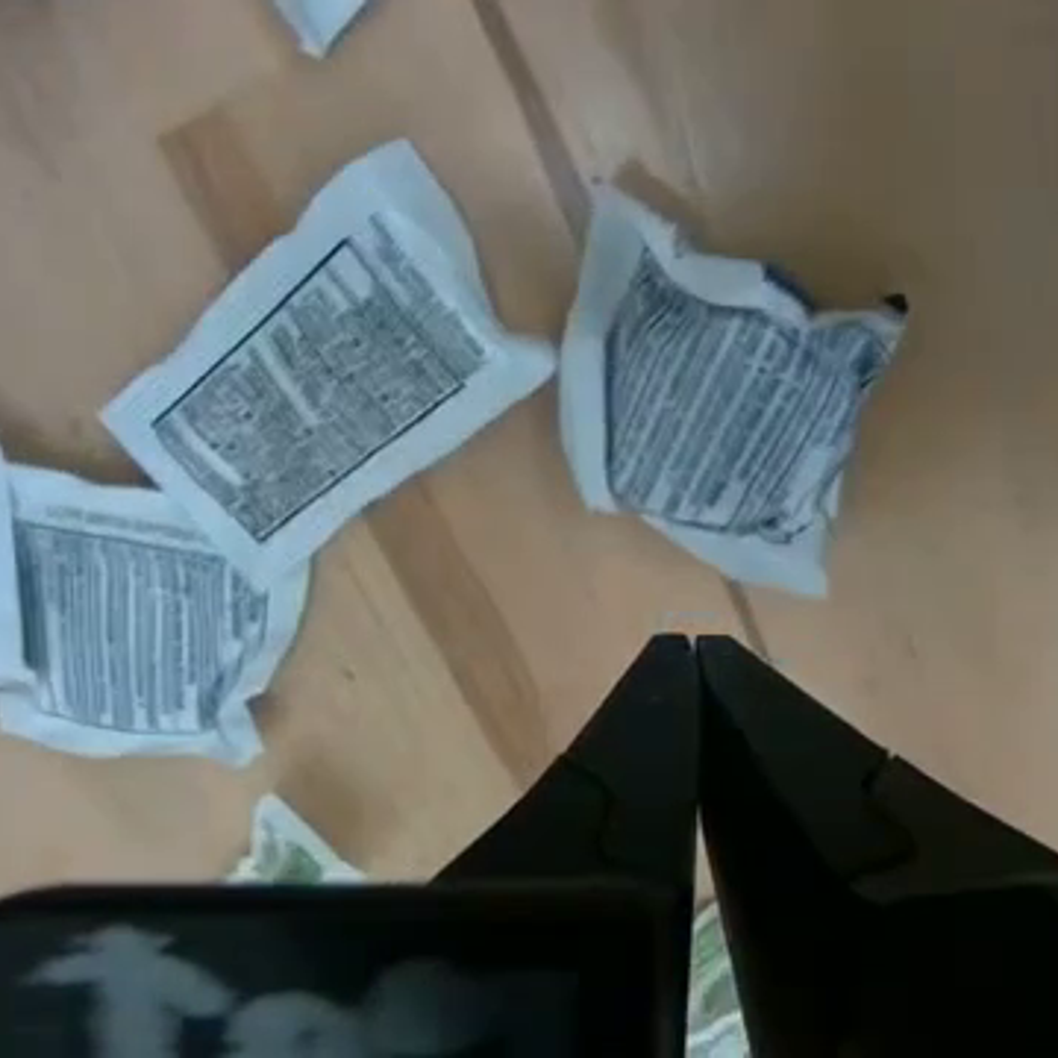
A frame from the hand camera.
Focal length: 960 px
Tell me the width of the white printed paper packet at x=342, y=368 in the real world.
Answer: Roughly 3.2 cm
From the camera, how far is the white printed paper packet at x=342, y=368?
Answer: Roughly 12.3 cm
